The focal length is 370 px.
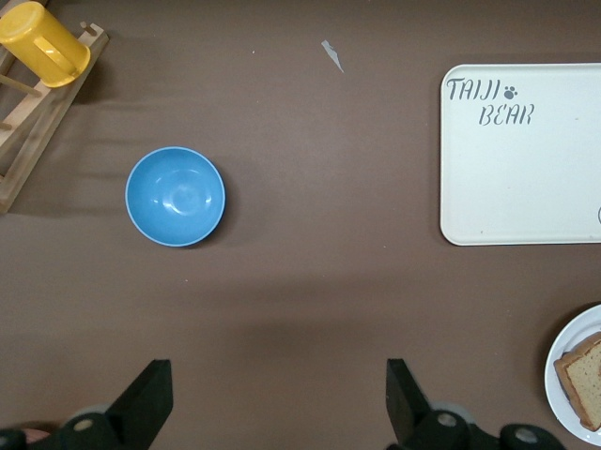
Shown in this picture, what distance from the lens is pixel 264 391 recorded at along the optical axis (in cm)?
55.6

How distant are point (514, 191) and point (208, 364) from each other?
20.94 inches

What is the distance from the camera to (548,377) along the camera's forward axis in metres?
0.537

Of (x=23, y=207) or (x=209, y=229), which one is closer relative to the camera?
(x=209, y=229)

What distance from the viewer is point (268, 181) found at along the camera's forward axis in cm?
53.8

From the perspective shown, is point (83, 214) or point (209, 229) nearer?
point (209, 229)

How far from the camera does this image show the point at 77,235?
0.539 metres

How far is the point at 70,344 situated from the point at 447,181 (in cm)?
62.0

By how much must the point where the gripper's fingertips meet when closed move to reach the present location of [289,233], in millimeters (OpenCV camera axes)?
(-10, -56, 379)

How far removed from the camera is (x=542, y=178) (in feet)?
1.779

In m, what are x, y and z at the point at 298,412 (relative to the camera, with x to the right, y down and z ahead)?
(-0.008, 0.284, 0.559)

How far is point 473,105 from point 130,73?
0.506 metres

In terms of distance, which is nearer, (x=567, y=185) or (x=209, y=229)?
(x=209, y=229)

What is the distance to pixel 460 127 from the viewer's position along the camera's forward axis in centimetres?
53.6

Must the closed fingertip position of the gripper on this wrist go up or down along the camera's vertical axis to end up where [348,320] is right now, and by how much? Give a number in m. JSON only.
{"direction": "down", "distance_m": 0.076}

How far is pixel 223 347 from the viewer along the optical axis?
55.1cm

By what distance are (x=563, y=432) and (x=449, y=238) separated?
362mm

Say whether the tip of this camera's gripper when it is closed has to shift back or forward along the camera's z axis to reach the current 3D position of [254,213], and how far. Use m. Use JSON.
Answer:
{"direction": "forward", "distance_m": 0.376}

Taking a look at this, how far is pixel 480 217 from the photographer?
0.544 m

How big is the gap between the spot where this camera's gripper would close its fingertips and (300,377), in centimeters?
42.5

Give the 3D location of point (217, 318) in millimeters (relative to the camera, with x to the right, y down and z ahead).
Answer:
(-130, 134, 549)

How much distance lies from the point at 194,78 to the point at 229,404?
0.494m

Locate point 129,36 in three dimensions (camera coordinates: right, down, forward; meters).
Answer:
(-0.253, -0.281, 0.522)

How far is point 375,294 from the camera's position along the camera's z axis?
0.550 metres

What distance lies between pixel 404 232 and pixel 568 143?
280 millimetres
